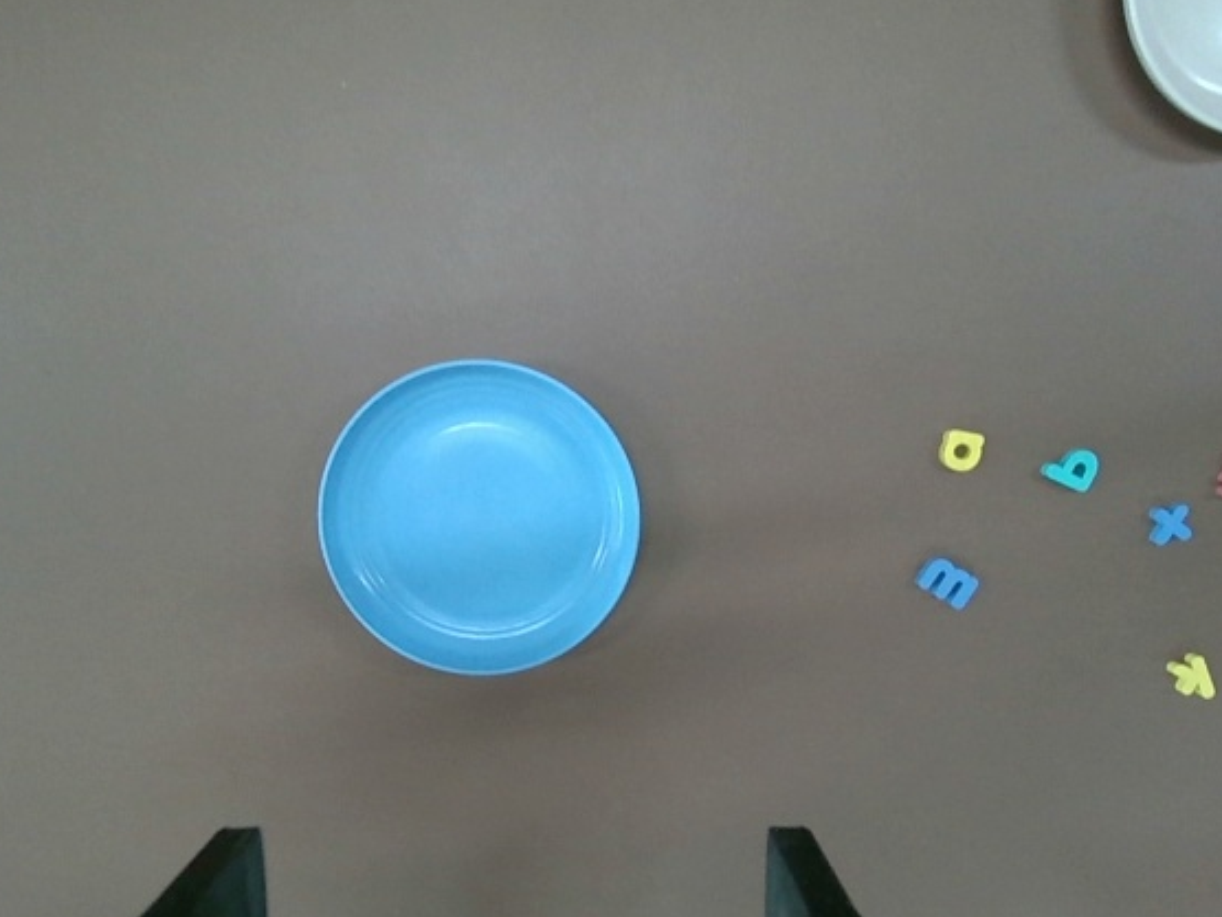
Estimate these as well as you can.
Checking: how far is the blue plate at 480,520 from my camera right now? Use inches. About 21.4 inches.
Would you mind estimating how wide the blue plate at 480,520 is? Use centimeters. About 19.8 centimeters.
